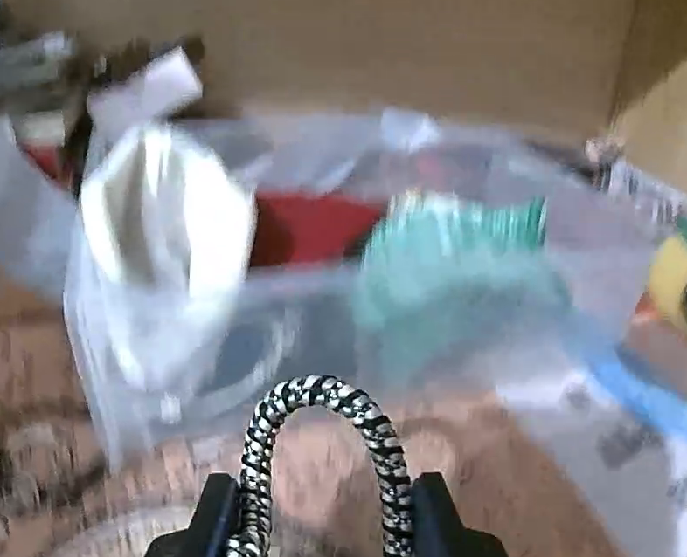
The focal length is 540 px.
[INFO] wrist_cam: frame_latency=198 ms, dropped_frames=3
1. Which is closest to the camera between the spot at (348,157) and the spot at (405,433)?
The spot at (405,433)
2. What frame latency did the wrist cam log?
198 ms
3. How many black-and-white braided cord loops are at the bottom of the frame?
There is one braided cord loop.
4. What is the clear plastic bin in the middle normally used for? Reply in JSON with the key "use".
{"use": "storing and organizing small items"}
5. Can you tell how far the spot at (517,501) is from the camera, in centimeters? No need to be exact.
18 cm
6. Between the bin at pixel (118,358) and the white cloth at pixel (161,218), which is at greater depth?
The white cloth
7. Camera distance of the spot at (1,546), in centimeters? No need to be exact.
14 cm
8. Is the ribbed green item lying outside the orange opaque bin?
No, it's inside a clear bin.
